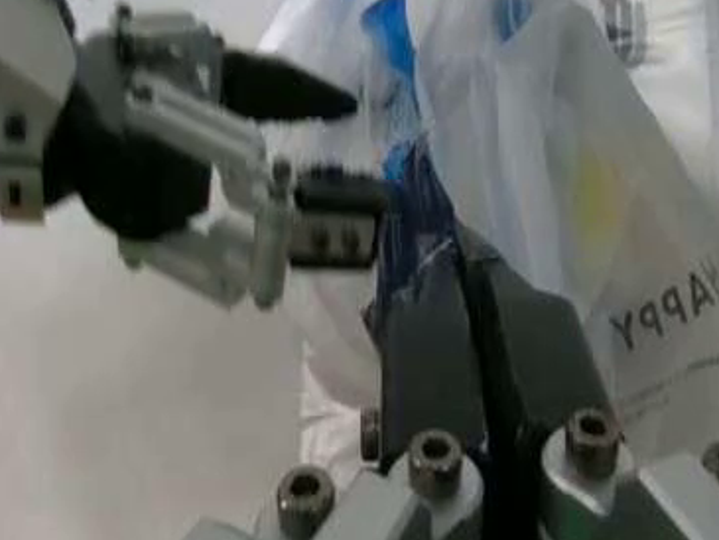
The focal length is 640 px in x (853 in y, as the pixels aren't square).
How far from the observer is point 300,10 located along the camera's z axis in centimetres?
48.8

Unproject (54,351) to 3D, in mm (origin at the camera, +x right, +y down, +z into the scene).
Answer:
(-338, 68, 727)

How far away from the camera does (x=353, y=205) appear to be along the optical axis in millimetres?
215

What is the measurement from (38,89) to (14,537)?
0.81 metres

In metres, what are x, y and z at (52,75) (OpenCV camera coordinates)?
(-0.086, -0.041, 0.184)

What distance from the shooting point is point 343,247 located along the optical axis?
219mm

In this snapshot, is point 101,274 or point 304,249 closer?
point 304,249

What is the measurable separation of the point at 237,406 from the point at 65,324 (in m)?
0.22

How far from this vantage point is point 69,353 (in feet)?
2.35

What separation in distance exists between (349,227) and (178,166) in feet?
0.19

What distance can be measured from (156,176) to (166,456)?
1.774 ft

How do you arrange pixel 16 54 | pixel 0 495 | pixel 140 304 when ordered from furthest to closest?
pixel 0 495 > pixel 140 304 > pixel 16 54

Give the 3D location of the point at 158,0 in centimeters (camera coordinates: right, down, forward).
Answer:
(-17.3, -17.4, 56.4)

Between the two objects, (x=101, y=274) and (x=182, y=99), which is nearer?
(x=182, y=99)

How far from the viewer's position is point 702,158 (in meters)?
0.34

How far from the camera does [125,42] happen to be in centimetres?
21.2

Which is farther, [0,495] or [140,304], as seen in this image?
[0,495]

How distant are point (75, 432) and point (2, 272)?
15.5 cm

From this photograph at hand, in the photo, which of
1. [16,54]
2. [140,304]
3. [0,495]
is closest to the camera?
[16,54]

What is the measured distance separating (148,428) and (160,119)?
0.55 m

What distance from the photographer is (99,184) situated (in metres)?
0.19

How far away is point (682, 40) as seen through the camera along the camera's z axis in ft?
1.13

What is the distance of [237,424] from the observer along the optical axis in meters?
0.63
